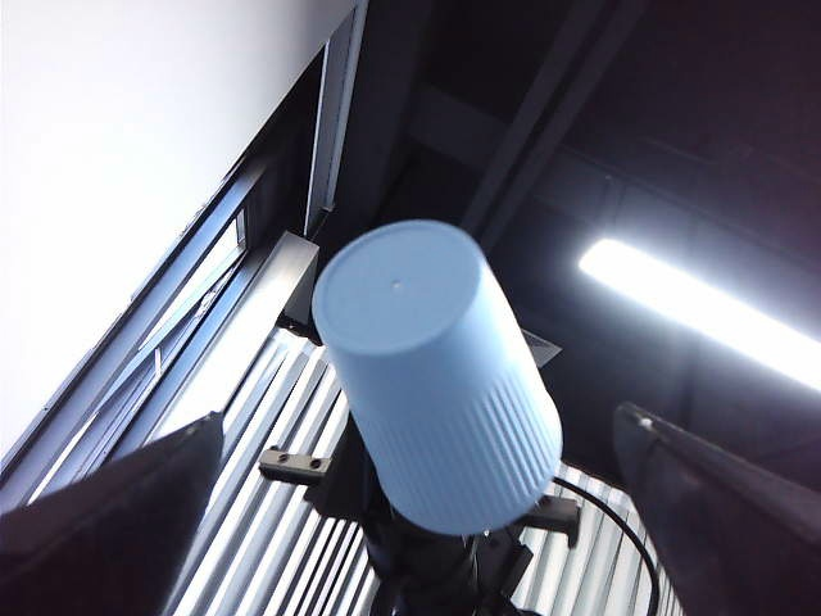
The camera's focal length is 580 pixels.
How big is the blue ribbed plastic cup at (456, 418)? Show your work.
Real span ≈ 12.2 cm
Edge pixels: (378, 228), (501, 526)
Apparent span = sqrt((501 - 378)^2 + (526 - 228)^2) = 322 px
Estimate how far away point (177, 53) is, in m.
1.322
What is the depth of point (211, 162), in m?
1.713
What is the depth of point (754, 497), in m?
0.089
